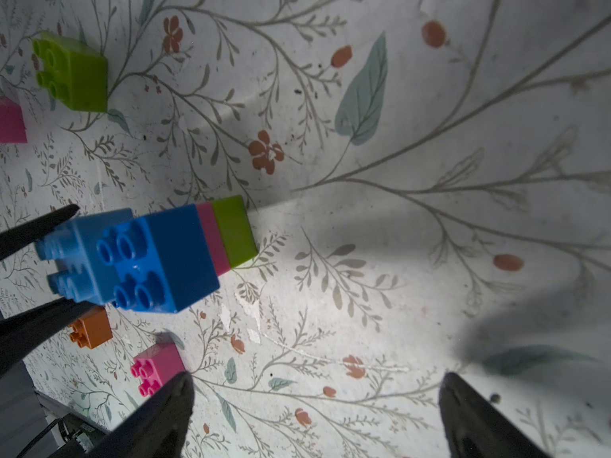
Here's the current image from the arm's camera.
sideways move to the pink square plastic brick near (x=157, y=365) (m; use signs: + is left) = +0.123
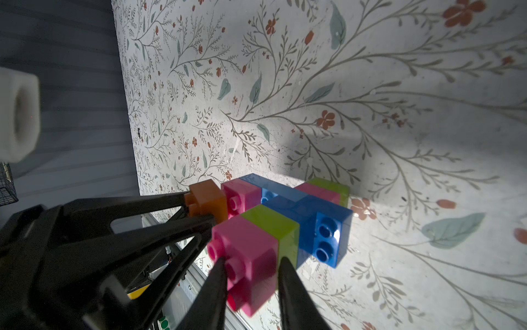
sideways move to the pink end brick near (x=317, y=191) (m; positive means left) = -0.048
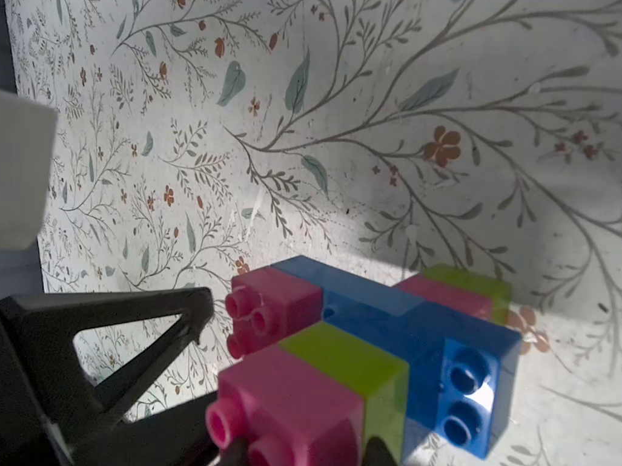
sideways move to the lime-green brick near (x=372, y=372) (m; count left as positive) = -0.014
